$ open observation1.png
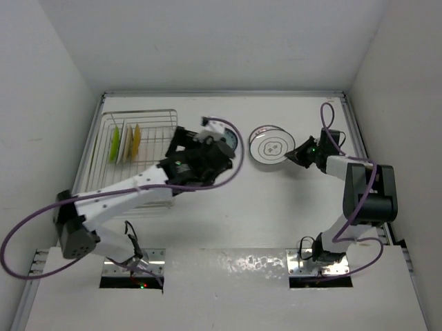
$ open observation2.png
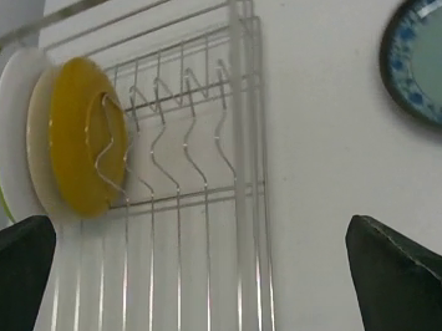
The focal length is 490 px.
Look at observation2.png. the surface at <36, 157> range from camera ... 39.1 cm
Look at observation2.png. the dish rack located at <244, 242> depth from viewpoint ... 42.8 cm
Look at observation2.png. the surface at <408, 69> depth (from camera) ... 39.6 cm
